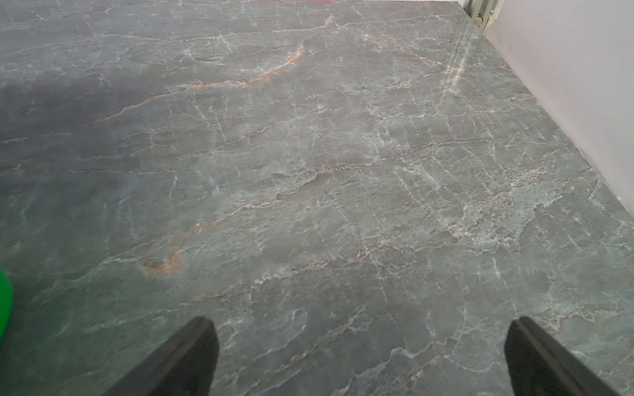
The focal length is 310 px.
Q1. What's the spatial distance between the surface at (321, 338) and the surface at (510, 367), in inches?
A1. Close to 3.6 inches.

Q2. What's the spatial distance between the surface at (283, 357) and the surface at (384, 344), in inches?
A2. Close to 2.0 inches.

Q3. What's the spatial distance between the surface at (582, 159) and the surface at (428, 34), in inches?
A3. Close to 7.9 inches.

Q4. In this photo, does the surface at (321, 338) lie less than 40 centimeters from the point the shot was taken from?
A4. yes

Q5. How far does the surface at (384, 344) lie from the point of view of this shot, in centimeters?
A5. Roughly 16.0 centimeters.

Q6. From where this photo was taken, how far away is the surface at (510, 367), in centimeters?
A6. Around 9.3 centimeters.

